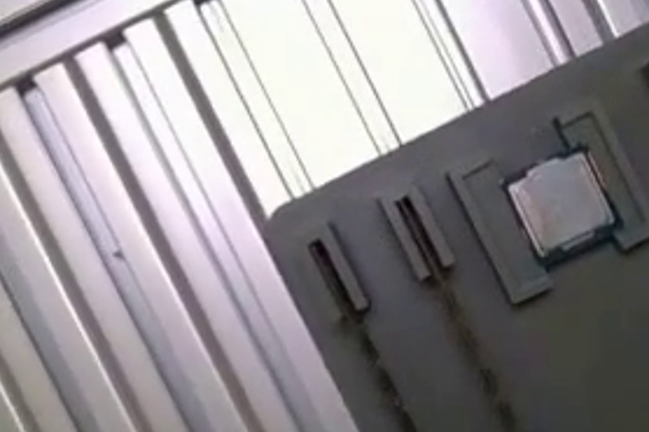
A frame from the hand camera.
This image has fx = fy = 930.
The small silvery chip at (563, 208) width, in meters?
0.032
